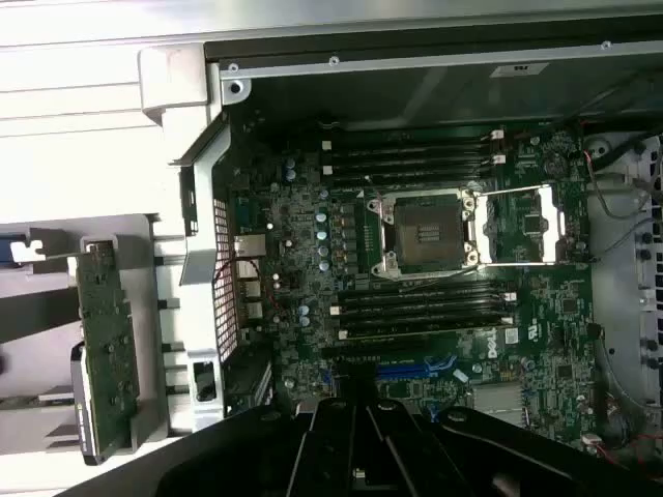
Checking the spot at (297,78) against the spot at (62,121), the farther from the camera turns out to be the spot at (62,121).
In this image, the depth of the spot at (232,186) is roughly 12.7 inches.
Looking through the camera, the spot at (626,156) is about 14.5 inches away.
